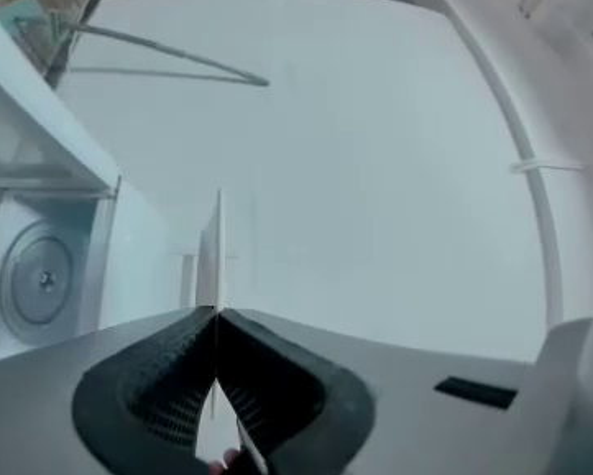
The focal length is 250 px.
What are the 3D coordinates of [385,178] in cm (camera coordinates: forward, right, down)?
(77.1, 27.6, -17.1)

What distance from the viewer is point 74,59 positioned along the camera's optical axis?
0.557m

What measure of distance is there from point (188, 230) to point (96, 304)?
37.6 cm

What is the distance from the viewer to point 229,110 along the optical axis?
26.82 inches

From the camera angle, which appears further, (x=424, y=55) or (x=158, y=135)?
(x=424, y=55)

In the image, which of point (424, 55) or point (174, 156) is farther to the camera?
point (424, 55)

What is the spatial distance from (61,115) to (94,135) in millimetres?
618

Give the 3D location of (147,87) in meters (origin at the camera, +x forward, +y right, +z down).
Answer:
(0.623, -0.476, -0.500)

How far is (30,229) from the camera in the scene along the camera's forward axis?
0.271 meters

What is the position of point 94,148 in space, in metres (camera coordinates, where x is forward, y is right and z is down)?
(0.199, -0.218, -0.093)

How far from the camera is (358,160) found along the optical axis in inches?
29.87

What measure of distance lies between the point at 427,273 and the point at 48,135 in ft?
2.901

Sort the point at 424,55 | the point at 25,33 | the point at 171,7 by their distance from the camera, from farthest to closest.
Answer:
1. the point at 424,55
2. the point at 171,7
3. the point at 25,33

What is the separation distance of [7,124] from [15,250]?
0.931 feet

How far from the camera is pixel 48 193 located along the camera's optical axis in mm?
231

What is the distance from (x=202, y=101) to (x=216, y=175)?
0.884 ft

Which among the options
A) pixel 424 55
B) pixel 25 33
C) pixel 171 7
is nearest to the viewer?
pixel 25 33

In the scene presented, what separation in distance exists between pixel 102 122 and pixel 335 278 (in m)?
0.851

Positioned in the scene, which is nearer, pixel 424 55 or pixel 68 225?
pixel 68 225

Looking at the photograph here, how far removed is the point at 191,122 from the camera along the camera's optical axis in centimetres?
64.5

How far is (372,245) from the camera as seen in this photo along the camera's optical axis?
2.364 ft

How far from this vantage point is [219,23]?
29.16 inches

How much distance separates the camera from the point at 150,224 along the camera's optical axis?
42.0 centimetres
